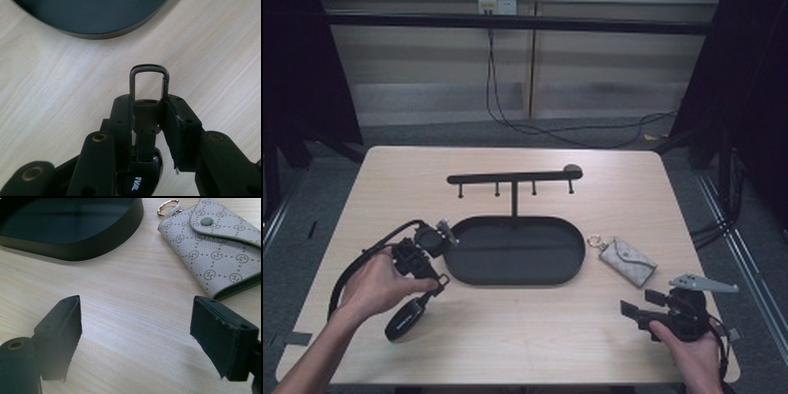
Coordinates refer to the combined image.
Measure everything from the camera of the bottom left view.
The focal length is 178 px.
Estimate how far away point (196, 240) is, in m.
0.159
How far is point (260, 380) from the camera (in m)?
0.063
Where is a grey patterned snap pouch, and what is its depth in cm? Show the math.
Pixel: (225, 250)
Opposite edges: (190, 271), (251, 224)
Apparent span = sqrt((251 - 190)^2 + (271 - 224)^2) = 77 px
Physical span ≈ 6.3 cm
Depth = focal length * physical span / apparent span = 178 * 6.3 / 77 = 14.6 cm
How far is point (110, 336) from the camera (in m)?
0.157
